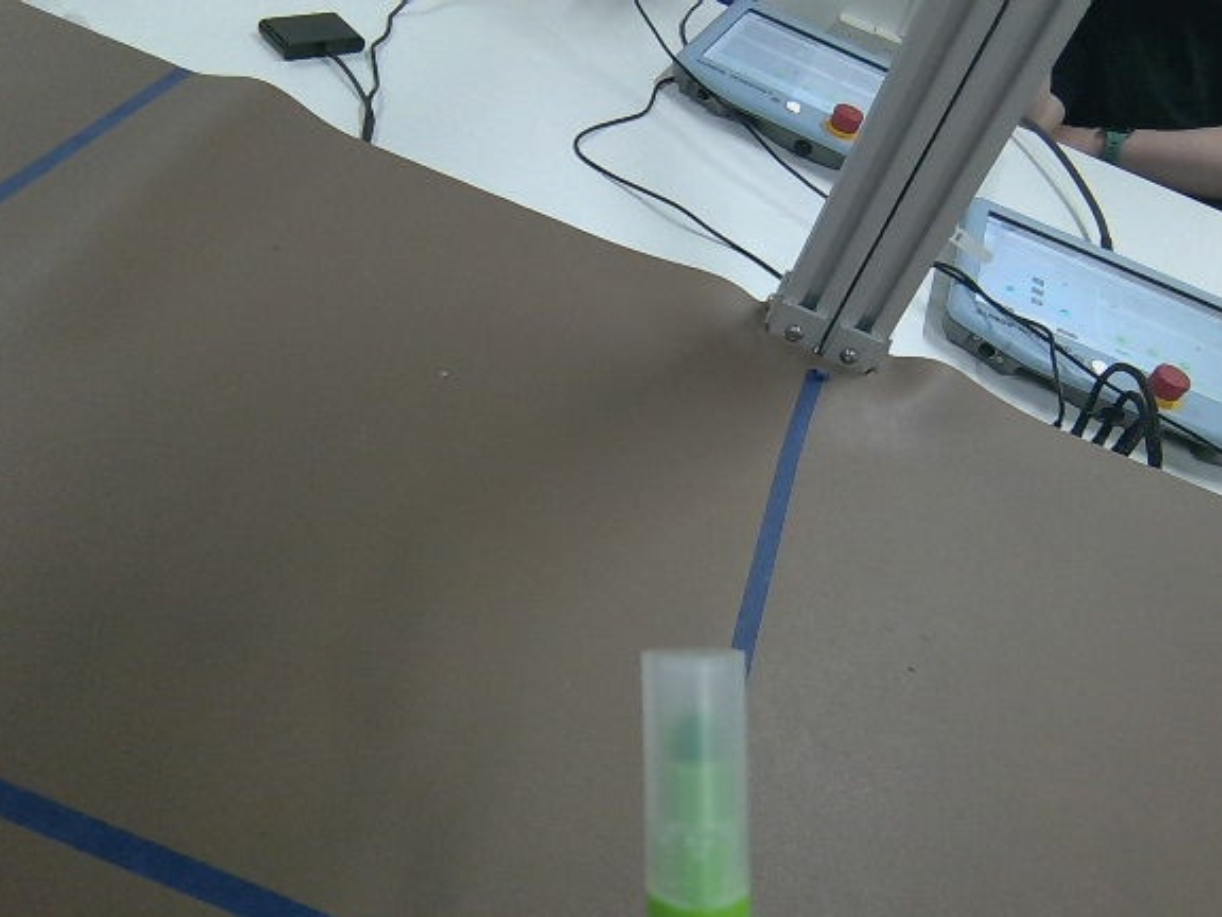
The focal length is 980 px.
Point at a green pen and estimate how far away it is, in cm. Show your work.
Position in the image: (694, 688)
Endpoints: (648, 835), (745, 833)
Span in pixels = √((745 − 648)² + (835 − 833)²) = 97 px
Physical span ≈ 1.5 cm
Depth = focal length × physical span / span in pixels = 980 × 1.5 / 97 = 15.2 cm
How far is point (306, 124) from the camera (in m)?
0.565
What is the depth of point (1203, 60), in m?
1.266
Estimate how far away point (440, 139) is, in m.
0.795
